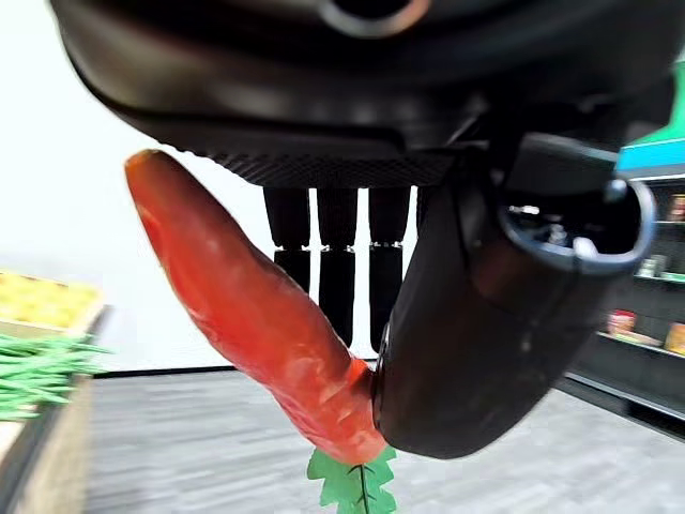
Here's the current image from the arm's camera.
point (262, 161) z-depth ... 0.074 metres.
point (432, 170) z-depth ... 0.075 metres.
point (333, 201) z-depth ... 0.123 metres.
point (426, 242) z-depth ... 0.068 metres.
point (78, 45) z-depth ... 0.047 metres.
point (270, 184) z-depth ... 0.092 metres.
